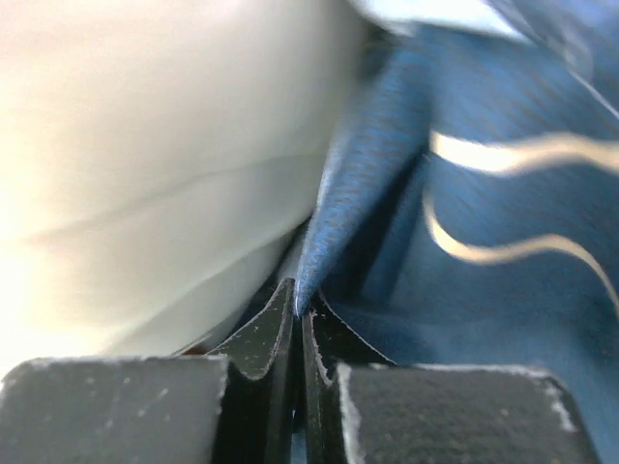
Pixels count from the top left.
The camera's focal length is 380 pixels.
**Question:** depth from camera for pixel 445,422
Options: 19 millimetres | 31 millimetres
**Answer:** 31 millimetres

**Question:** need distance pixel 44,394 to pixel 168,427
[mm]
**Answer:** 11 millimetres

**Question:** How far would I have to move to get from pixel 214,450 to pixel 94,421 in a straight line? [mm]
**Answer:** 10 millimetres

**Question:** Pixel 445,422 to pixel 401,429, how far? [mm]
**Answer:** 4 millimetres

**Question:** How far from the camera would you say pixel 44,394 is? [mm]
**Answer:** 32 millimetres

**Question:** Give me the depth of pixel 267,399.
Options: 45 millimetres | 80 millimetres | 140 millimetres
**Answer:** 45 millimetres

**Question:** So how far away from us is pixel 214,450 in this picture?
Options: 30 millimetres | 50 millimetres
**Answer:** 30 millimetres

